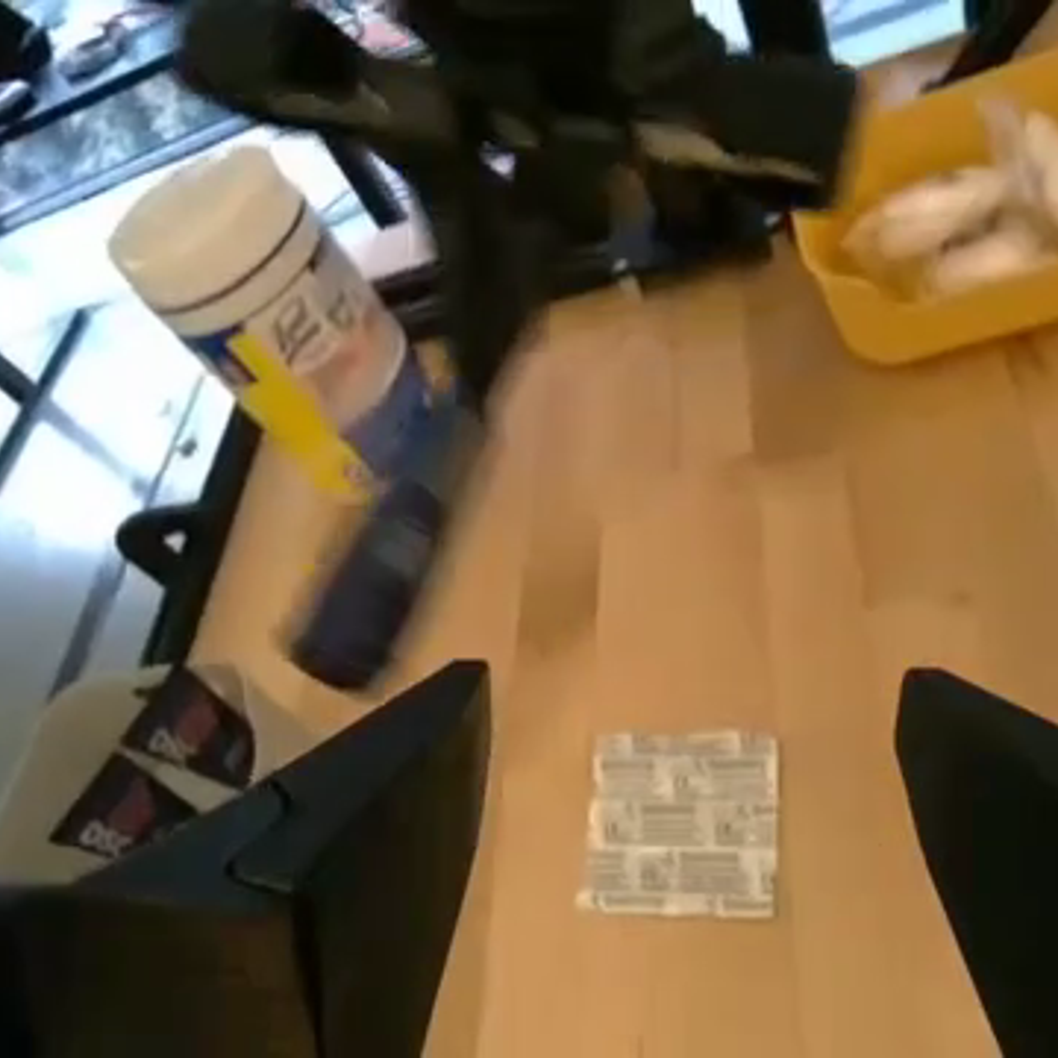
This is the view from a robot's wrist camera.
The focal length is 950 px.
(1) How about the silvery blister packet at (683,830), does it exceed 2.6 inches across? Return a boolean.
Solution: true
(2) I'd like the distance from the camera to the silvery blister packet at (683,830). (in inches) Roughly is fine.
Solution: 17 inches
